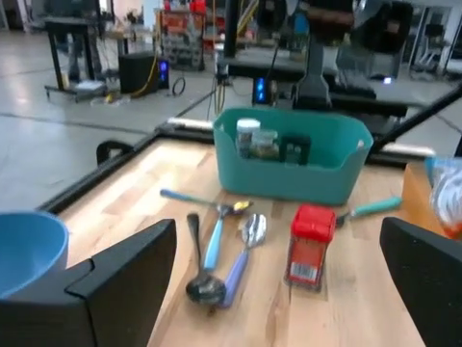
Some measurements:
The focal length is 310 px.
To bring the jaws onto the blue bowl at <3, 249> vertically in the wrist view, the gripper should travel 14.3 cm down.
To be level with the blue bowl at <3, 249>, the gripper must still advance 20.5 cm.
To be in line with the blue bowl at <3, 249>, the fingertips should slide 29.4 cm to the left.
